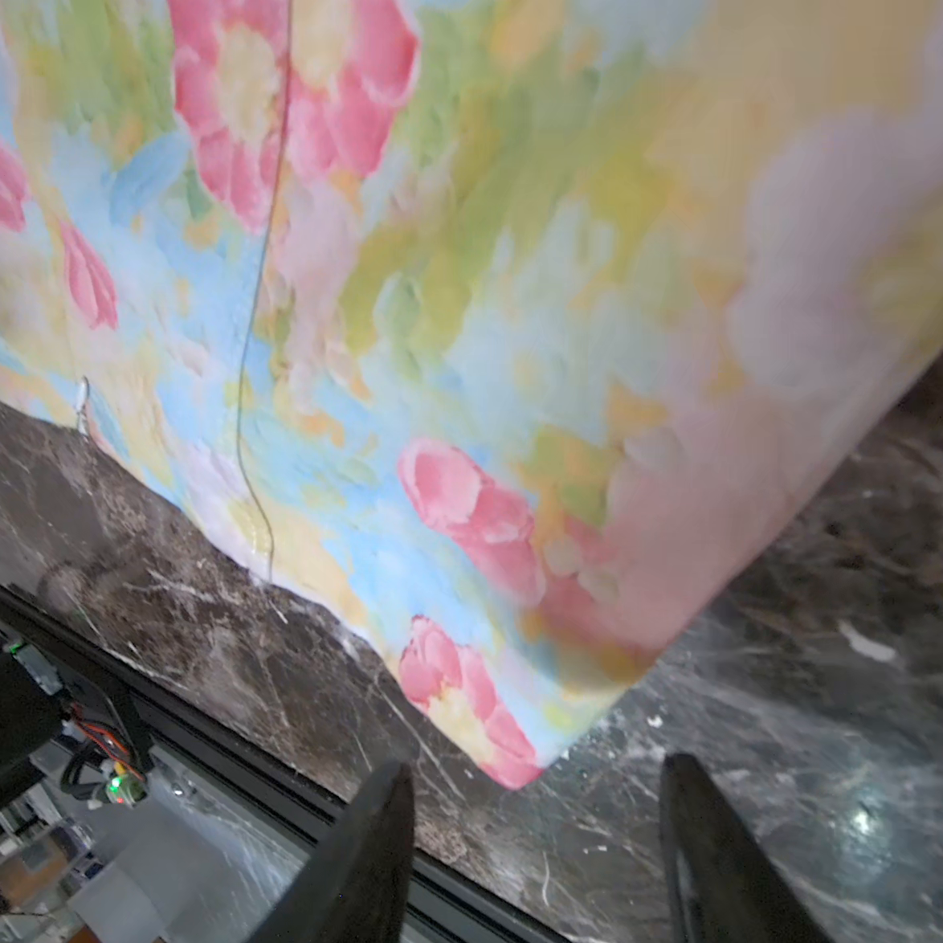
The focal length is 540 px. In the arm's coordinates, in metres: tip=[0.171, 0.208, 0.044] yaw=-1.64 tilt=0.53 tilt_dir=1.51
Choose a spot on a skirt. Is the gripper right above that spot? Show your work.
Skirt: pixel (519, 752)
Spot straight below the gripper: (577, 712)
Error right in the image ≈ -0.015 m
Error up in the image ≈ -0.020 m
Image right, in the arm's axes = (cos(yaw), sin(yaw)) = (cos(-1.64), sin(-1.64)) = (-0.069, -0.998)
Image up, in the arm's axes = (-sin(yaw), cos(yaw)) = (0.998, -0.069)
Move = error right × image right + error up × image up = -0.015 × (-0.069, -0.998) + (-0.020) × (0.998, -0.069) = (-0.019, 0.016) m
Target = tip + move = (0.171, 0.208) + (-0.019, 0.016) = (0.152, 0.224) m
Length of the move = √((-0.019)² + 0.016²) = 0.025 m
Lined up (within 0.02 m)? 0.025 ≥ 0.02, so no
